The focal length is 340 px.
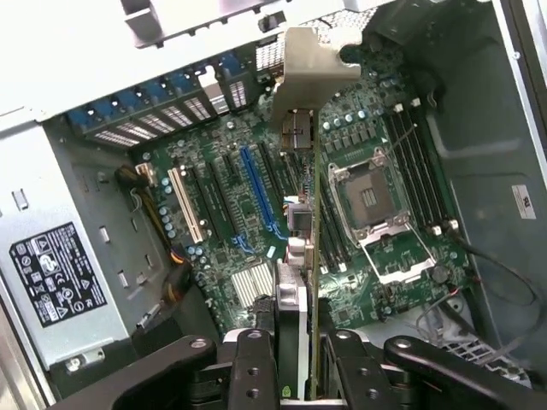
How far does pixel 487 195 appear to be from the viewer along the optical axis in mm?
326

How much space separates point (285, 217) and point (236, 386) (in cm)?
30.5

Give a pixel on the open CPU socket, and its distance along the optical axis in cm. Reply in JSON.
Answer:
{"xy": [372, 200], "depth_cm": 38.5}

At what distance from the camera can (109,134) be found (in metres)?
0.295

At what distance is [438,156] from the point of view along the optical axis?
386 mm

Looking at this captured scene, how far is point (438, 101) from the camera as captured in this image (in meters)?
0.351

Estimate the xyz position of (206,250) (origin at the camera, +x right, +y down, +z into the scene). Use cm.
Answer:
(-7.6, 4.7, 38.5)

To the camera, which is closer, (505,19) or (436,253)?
(505,19)

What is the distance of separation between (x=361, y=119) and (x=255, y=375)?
0.345 m

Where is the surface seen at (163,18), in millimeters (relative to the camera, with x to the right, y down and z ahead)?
(-124, -218, 379)

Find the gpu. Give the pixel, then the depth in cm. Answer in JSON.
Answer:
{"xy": [314, 238], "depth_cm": 13.9}

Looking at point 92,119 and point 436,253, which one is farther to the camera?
point 436,253

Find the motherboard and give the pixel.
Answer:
(385, 286)

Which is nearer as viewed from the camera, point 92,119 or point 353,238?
point 92,119

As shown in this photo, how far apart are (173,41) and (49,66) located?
145mm

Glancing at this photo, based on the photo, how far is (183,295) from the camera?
0.322 meters

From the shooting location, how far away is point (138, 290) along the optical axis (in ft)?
0.938

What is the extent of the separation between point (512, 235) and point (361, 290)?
6.35 inches

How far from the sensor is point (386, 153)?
1.247ft

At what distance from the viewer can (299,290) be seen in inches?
5.22
